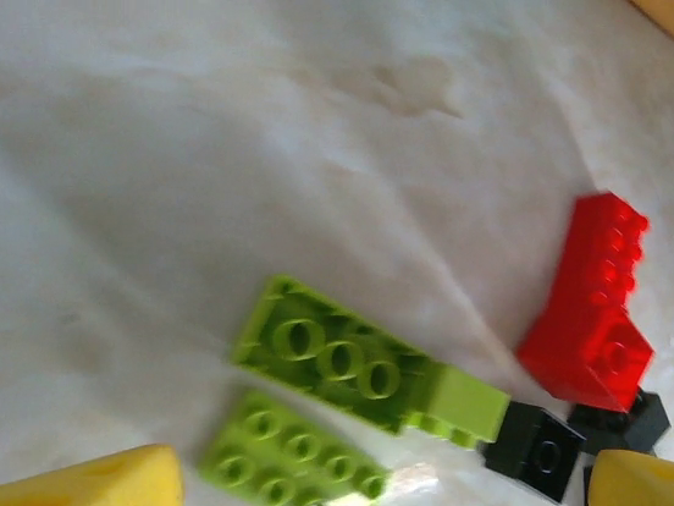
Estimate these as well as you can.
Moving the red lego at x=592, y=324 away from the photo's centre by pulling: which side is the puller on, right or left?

Right.

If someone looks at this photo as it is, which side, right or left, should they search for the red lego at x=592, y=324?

Right.

